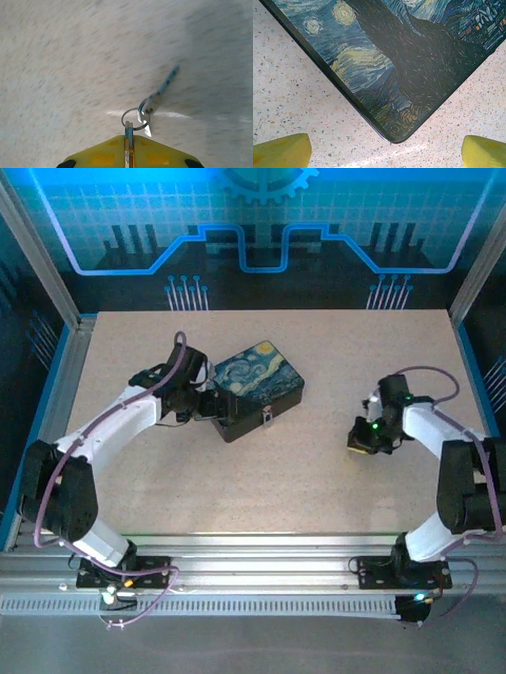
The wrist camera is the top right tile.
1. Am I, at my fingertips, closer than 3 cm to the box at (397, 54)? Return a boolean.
false
